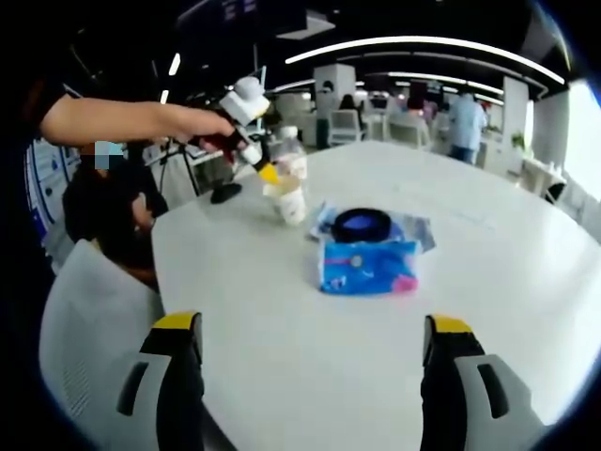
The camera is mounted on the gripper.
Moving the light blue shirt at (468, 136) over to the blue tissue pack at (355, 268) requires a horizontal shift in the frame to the left.
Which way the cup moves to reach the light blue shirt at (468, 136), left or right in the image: right.
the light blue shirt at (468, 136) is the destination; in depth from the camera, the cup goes farther
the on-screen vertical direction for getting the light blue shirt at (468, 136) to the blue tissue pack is down
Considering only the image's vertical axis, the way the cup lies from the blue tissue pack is up.
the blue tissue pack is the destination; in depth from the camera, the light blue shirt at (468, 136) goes closer
